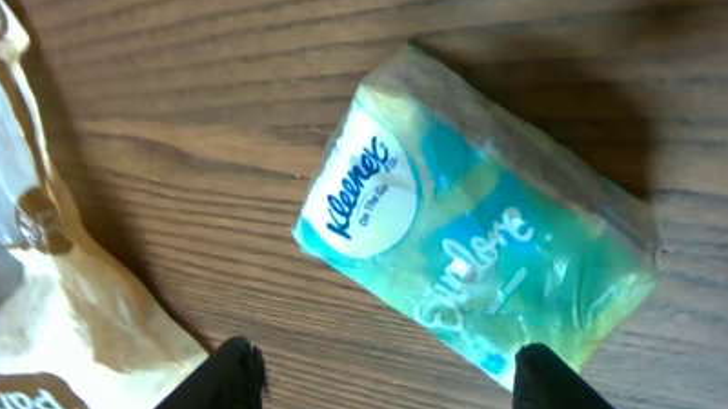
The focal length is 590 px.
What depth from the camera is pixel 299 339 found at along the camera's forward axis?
0.208 m

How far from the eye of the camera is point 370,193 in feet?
0.424

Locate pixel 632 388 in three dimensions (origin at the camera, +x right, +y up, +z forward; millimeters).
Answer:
(72, -49, 158)

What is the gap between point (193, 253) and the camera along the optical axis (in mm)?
212

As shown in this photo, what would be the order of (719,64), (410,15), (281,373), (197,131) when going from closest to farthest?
(719,64) < (410,15) < (197,131) < (281,373)

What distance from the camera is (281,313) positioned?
0.207 m

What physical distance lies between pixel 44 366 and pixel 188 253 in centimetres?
5.8

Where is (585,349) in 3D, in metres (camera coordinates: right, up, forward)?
(0.047, -0.031, 0.125)

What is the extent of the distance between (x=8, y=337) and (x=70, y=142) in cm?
7.0

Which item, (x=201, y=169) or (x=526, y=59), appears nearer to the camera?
(x=526, y=59)

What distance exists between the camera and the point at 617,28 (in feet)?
0.389

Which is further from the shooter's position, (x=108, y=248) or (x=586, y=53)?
(x=108, y=248)

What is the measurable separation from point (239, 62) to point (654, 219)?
116 millimetres

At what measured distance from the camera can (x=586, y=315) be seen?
0.397 feet

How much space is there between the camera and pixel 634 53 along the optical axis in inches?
4.70

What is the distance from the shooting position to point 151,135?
0.640 ft

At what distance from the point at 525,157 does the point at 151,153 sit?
0.130 m

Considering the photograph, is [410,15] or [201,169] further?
[201,169]

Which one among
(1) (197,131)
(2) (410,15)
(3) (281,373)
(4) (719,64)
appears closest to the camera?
(4) (719,64)

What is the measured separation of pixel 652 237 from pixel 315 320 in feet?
0.369

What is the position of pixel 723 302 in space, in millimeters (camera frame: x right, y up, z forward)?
(85, -23, 136)

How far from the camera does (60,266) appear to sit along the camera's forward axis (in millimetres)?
198

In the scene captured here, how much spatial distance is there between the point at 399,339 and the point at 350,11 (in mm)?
101
